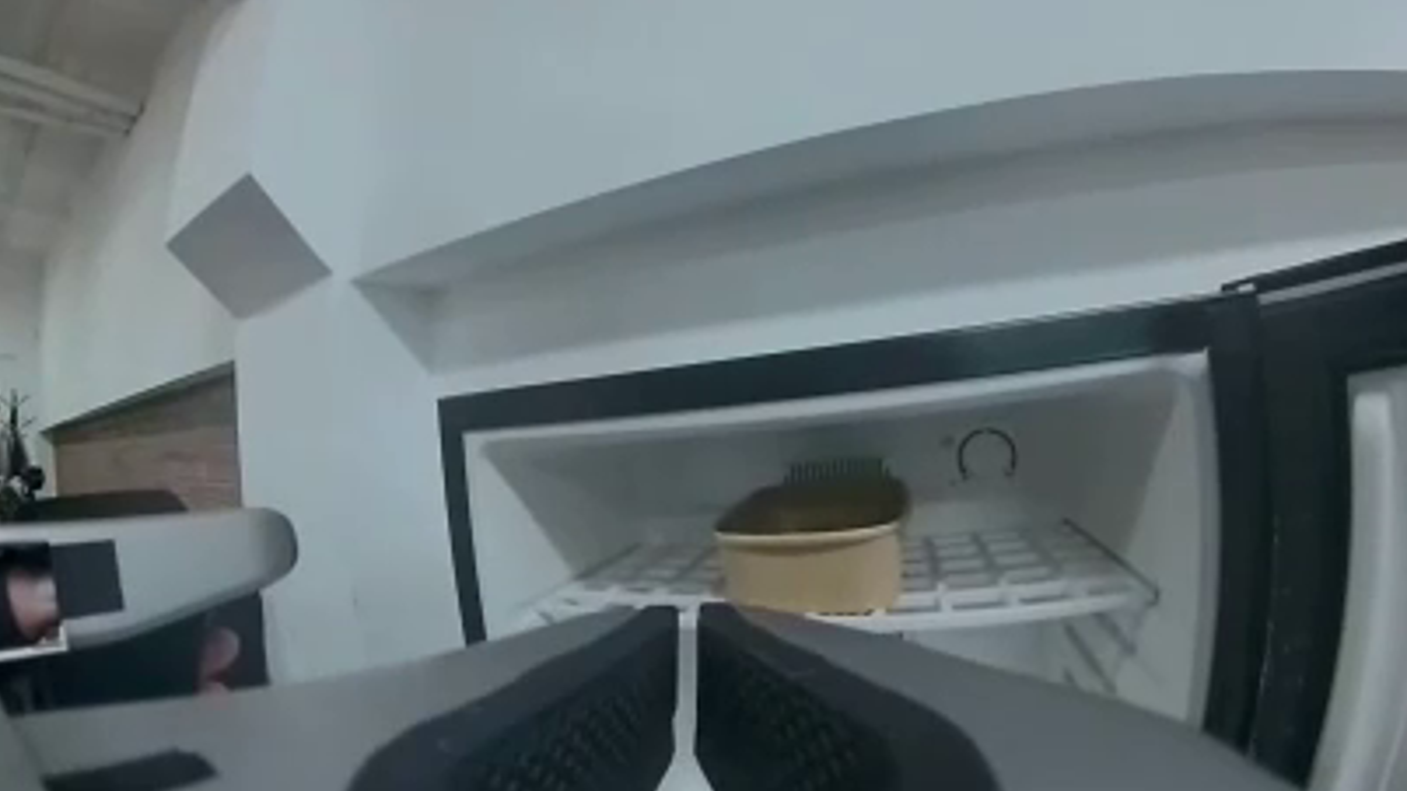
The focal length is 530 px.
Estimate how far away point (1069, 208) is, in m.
0.586
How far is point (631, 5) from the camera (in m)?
0.624
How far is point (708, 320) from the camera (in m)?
0.735
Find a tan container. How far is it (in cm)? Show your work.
Location: (810, 544)
Endpoints: (719, 546), (897, 546)
Size in pixels = 897 - 719 = 178 px
Physical size ~ 9.7 cm
Distance = focal length * physical size / size in pixels = 530 * 9.7 / 178 = 28.9 cm
